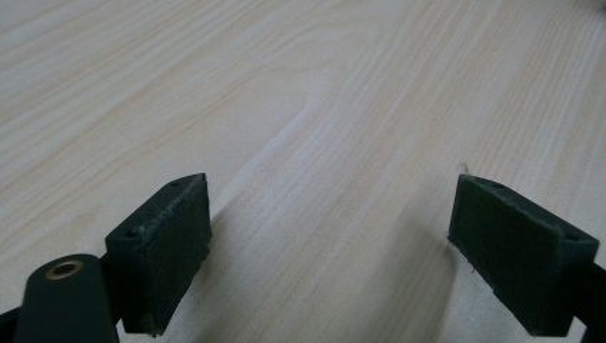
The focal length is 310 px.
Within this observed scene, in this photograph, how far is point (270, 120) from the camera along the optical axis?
12.6 cm

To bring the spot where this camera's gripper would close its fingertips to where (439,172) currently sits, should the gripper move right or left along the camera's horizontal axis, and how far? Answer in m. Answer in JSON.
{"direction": "right", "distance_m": 0.042}

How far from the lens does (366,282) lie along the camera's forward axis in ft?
0.32

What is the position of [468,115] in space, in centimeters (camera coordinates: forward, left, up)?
(13.2, -7.0, 2.4)

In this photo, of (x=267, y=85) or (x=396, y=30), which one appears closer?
(x=267, y=85)

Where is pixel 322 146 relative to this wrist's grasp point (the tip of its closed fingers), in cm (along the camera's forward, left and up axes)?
(0.8, 0.2, 1.7)

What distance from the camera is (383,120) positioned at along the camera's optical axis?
5.05 inches

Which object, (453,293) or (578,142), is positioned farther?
(578,142)

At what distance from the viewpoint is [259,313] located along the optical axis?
0.302ft

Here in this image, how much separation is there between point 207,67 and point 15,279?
0.10 metres

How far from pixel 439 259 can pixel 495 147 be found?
55 millimetres

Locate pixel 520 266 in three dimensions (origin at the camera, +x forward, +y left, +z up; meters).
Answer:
(0.068, -0.048, -0.021)

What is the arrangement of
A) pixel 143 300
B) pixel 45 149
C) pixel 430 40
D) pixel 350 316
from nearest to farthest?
pixel 143 300 < pixel 350 316 < pixel 45 149 < pixel 430 40

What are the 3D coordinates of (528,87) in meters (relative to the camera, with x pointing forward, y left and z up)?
(0.141, -0.103, 0.038)

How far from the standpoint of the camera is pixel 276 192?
0.11 m

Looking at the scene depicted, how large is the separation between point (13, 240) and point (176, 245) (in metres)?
0.07

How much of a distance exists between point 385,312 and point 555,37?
166mm

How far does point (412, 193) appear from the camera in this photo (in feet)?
0.37

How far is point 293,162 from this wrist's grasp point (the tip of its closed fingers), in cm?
1.8

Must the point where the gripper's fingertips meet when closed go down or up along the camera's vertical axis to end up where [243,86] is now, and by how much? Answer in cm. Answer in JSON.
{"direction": "up", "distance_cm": 4.4}

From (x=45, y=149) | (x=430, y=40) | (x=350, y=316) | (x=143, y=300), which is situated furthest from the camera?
(x=430, y=40)

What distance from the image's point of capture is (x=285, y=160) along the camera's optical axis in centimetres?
11.7

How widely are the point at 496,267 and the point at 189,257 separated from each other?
7.5 cm

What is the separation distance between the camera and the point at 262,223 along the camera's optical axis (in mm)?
105

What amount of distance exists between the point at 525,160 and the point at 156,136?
0.476 ft

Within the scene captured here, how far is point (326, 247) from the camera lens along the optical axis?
0.335 feet

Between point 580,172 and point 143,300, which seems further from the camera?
point 580,172
